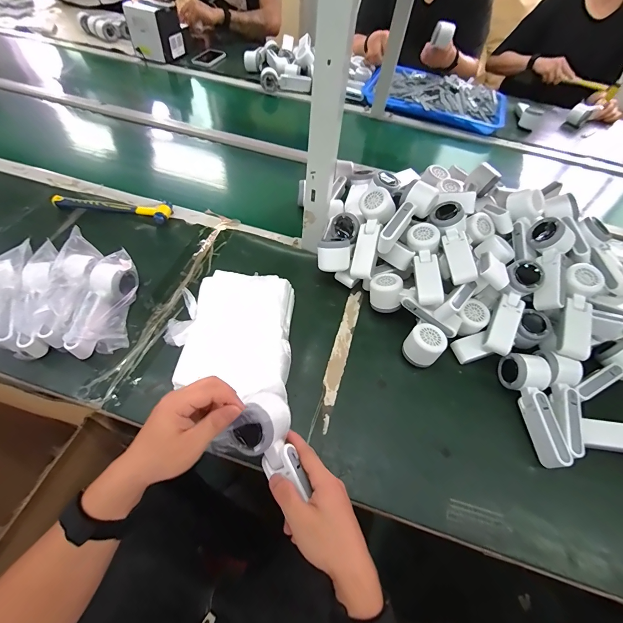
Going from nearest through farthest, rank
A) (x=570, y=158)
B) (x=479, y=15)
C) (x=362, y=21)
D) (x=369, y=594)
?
(x=369, y=594) → (x=570, y=158) → (x=479, y=15) → (x=362, y=21)

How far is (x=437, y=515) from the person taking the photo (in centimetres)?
43.1

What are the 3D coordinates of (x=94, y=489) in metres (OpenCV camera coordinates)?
(-0.208, 0.170, 0.310)

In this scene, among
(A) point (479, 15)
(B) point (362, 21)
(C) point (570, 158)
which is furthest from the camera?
(B) point (362, 21)

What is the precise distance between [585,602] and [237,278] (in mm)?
1161

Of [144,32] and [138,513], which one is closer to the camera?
[138,513]

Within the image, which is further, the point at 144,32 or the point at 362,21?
the point at 362,21

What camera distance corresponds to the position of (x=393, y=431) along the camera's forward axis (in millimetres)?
488

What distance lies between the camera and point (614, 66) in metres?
1.250

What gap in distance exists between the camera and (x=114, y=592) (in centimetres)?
52.3

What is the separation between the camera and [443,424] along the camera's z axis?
19.71 inches

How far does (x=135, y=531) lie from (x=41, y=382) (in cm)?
31.9

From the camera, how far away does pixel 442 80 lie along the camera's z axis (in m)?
1.095

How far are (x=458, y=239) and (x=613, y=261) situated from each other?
1.028 ft

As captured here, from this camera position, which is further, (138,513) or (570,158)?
(570,158)

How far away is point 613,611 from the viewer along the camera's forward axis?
29.16 inches

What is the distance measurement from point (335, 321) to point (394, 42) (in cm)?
87.0

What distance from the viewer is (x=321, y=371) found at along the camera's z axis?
53.2 cm

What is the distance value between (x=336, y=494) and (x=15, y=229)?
800mm

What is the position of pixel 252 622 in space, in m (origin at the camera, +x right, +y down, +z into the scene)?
(-0.093, 0.489, 0.508)

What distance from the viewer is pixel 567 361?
0.513 m

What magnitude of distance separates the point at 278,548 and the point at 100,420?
1.315ft

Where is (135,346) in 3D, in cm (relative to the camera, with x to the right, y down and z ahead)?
(-28.8, 5.7, 52.9)
